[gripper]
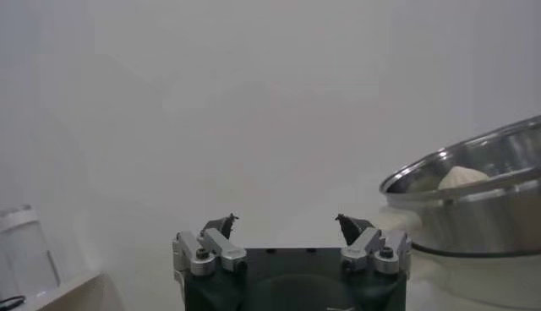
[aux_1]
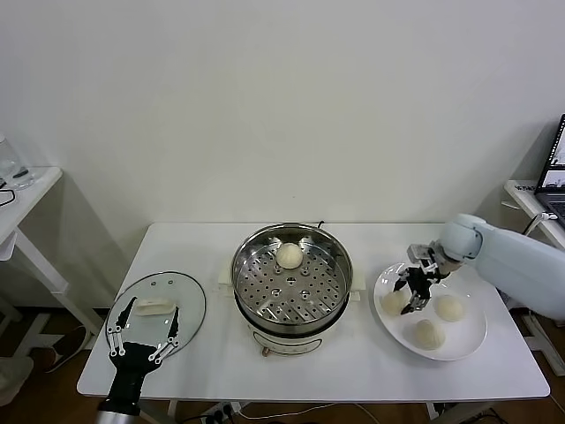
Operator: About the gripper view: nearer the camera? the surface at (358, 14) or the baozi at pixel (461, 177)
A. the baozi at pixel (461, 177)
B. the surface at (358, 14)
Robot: A. the baozi at pixel (461, 177)
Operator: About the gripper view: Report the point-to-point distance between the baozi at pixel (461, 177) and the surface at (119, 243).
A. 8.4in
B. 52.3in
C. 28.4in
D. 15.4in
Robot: C. 28.4in
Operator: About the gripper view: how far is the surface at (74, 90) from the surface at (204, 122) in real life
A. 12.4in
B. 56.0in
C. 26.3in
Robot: A. 12.4in
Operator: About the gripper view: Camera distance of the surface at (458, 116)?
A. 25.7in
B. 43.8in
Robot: A. 25.7in
